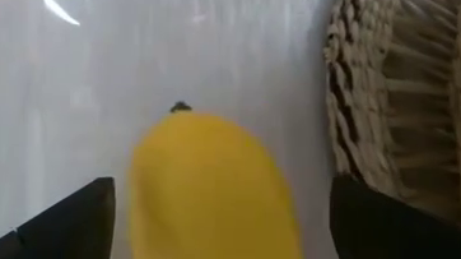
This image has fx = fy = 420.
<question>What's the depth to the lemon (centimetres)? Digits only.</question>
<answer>10.8</answer>
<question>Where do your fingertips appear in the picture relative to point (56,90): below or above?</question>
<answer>below</answer>
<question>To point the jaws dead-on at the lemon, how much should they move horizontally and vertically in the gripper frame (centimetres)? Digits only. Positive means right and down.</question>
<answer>-0.5, +0.6</answer>
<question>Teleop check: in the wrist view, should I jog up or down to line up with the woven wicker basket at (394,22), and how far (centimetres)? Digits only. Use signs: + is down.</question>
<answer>-3.5</answer>
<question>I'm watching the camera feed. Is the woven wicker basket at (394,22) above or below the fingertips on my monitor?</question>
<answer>above</answer>
